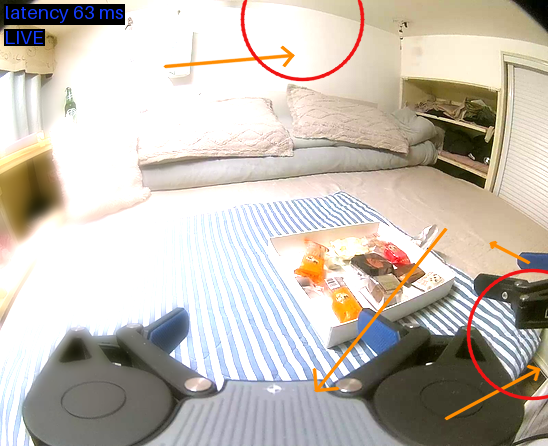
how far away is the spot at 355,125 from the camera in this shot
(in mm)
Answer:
1213 millimeters or so.
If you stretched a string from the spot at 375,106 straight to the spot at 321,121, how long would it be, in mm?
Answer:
Close to 651 millimeters.
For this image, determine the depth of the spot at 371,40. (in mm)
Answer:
The spot at 371,40 sits about 1223 millimeters away.
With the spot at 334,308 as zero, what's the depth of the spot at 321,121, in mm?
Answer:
752 millimeters behind.
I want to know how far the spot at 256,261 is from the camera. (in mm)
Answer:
I'd estimate 574 millimeters.
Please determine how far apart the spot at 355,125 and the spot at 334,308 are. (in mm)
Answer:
Roughly 1154 millimeters in a straight line.
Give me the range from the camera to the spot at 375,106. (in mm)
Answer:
The depth is 1477 millimeters.
